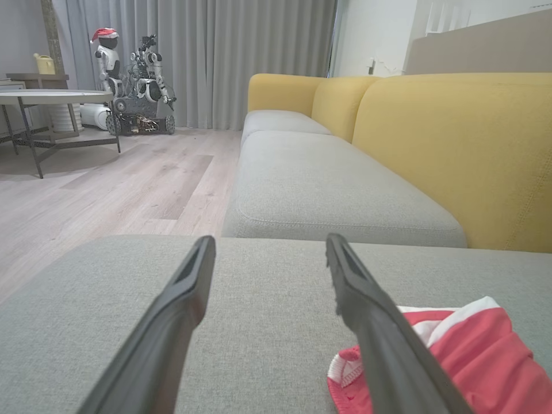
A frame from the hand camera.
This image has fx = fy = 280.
- Under 0.4 ft from the camera, point (x=338, y=329)?
- no
- What's the camera's distance to point (x=119, y=97)? Measure in feet.
- 9.9 ft
- What depth would a depth sensor at the camera report for point (x=15, y=75)? Measure in feet.
- 6.9 ft
- If I'm looking through this camera, how far away is point (x=161, y=119)? Measure in feet.
- 10.0 ft
- Which one's further back, point (x=520, y=343) or point (x=419, y=395)?
- point (x=520, y=343)
- Is point (x=397, y=59) nearer than 4 ft to the camera or not?
- no
- Report the point-to-point distance between point (x=15, y=75) and point (x=119, y=97). Measure in feet.
- 3.2 ft
